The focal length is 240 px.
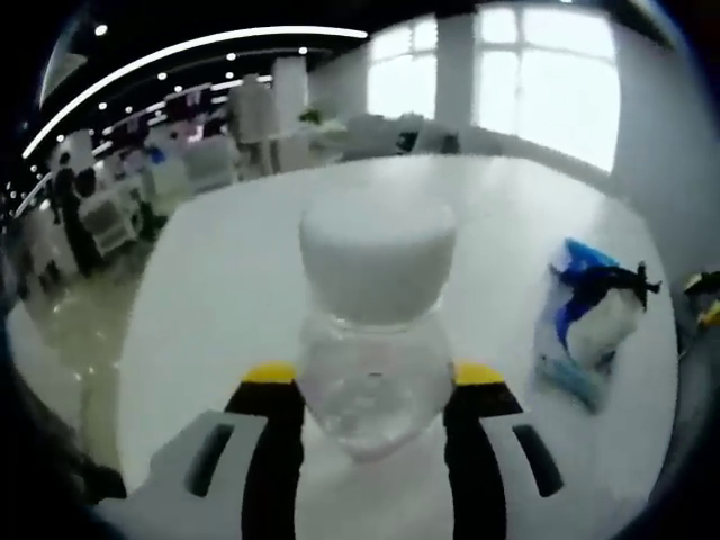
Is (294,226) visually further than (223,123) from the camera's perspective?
No

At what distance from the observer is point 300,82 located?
3953mm

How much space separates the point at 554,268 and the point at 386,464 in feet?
1.26

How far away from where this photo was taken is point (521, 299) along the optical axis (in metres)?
0.27

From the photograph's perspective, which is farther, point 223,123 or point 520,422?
point 223,123

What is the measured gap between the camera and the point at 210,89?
5.410 ft

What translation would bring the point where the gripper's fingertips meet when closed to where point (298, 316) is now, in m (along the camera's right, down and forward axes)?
(-0.075, 0.007, 0.127)

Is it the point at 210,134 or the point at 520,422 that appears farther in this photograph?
the point at 210,134

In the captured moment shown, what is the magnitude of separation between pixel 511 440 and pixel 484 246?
377 millimetres

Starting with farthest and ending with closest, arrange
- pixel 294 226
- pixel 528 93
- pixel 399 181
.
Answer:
pixel 528 93 > pixel 399 181 > pixel 294 226

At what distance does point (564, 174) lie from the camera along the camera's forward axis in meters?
1.31

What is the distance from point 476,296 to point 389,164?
72.3 centimetres

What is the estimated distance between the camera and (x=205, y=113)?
1.78m

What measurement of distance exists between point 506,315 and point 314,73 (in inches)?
269.84

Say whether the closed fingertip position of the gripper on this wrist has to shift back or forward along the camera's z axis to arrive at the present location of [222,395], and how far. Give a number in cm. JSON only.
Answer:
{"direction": "forward", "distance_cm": 3.9}

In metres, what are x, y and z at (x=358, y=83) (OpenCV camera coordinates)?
(-0.213, -3.431, 3.616)

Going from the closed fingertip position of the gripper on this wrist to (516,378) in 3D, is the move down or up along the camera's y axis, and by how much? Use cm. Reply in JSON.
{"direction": "down", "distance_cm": 6.1}

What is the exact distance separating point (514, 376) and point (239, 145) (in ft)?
8.35

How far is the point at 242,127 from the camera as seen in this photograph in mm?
1746

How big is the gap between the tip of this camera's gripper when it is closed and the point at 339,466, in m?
0.10

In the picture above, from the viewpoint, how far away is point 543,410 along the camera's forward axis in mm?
146

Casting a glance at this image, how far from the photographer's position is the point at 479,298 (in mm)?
276

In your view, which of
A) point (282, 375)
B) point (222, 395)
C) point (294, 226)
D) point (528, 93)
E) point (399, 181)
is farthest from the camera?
point (528, 93)

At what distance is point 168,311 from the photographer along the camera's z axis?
0.24 metres

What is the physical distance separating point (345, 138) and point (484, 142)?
1.16 m

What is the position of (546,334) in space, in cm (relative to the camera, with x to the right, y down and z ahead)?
(19.5, 7.8, 20.3)

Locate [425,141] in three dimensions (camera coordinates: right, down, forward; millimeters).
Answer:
(506, -1104, 1912)
